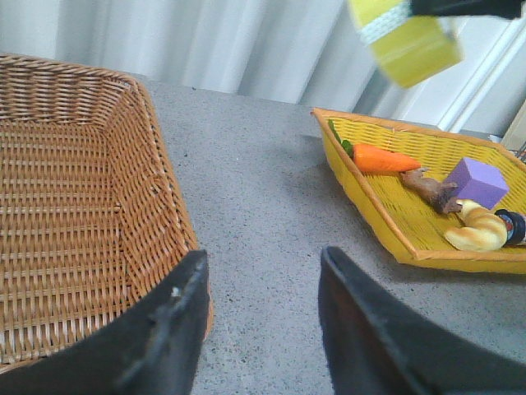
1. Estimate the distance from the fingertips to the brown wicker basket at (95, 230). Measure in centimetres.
The gap is 26.4 cm.
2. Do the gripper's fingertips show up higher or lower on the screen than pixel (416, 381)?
In the picture, the gripper's fingertips appear higher than pixel (416, 381).
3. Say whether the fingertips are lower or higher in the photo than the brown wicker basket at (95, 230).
The fingertips are lower in the photo.
